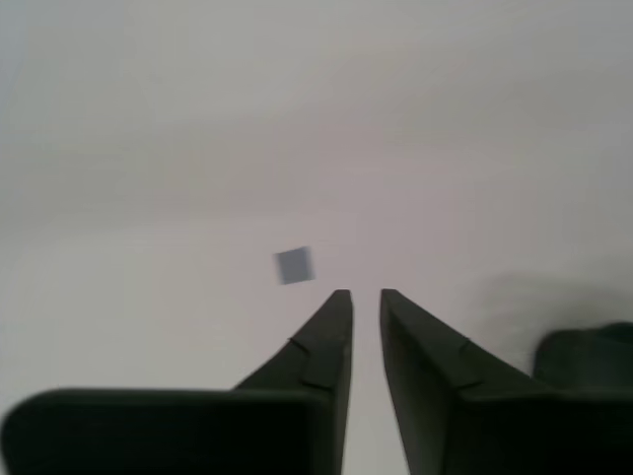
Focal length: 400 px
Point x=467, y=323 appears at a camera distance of 266 mm.
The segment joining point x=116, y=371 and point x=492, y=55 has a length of 359 mm.
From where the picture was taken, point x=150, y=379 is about 270 mm away.
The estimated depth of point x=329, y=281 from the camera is 276 mm.
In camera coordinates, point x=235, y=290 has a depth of 278 mm.
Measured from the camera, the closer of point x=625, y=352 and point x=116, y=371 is point x=625, y=352.
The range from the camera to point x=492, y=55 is 303 mm.
